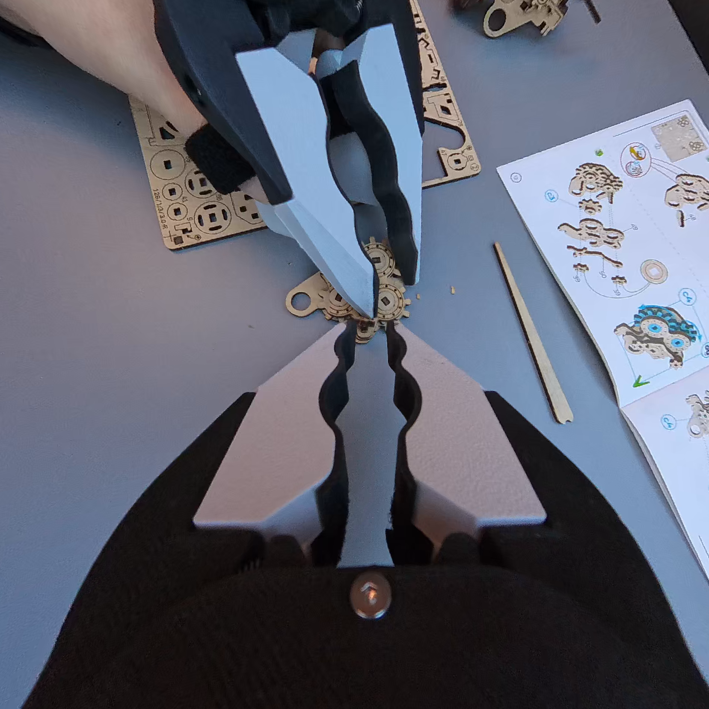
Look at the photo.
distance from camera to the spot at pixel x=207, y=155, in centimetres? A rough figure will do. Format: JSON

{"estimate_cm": 13}

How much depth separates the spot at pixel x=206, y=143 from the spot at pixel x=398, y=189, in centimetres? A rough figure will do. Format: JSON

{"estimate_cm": 2}

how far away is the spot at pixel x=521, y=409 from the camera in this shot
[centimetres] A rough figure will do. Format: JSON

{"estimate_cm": 18}

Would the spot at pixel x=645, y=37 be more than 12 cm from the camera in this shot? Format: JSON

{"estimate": true}

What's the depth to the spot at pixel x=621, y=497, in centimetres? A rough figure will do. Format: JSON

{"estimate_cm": 17}

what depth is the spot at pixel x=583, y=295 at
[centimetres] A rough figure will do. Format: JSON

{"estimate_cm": 18}

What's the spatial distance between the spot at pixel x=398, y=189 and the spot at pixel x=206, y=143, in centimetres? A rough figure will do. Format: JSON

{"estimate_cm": 7}

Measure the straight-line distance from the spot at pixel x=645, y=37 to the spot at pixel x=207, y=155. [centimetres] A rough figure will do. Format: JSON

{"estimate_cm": 29}

